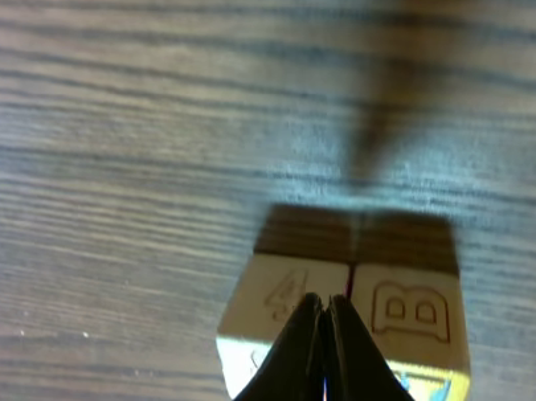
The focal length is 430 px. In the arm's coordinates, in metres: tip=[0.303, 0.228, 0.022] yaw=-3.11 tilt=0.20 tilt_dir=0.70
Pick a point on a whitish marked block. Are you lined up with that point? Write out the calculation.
Whitish marked block: at (278, 277)
Where the gripper would land: (339, 232)
Offset right in the picture: about -0.016 m
Offset up in the picture: about -0.010 m
Picture right, in the arm's axes = (cos(yaw), sin(yaw)) = (cos(-3.11), sin(-3.11)) = (-1.000, -0.032)
Picture up, in the arm's axes = (-sin(yaw), cos(yaw)) = (0.032, -1.000)
Move = offset right * picture right + offset up * picture up = -0.016 * (-1.000, -0.032) + (-0.010) * (0.032, -1.000) = (0.016, 0.011) m
New position = tip + move = (0.303, 0.228) + (0.016, 0.011) = (0.319, 0.239) m
Distance to move = sqrt(0.016^2 + 0.011^2) = 0.019 m
Lined up (within 0.02 m)? 0.019 < 0.02, so yes
